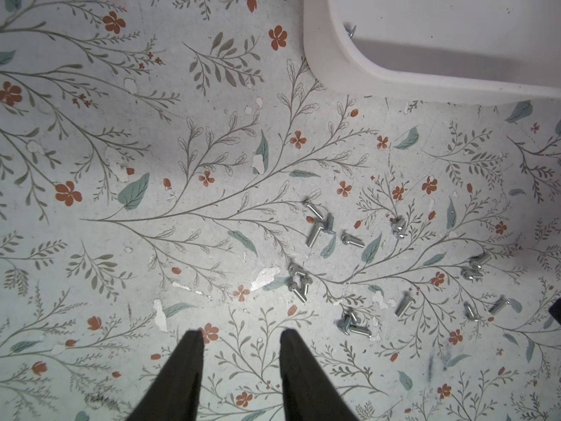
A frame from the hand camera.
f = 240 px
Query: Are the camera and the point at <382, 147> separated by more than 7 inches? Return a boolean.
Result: True
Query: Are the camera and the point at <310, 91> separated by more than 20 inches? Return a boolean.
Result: False
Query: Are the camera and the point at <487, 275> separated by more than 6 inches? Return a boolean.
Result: True
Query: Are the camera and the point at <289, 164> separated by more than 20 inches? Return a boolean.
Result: False
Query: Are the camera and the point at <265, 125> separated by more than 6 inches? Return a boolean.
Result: True
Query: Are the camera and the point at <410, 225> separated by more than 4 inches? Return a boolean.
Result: True
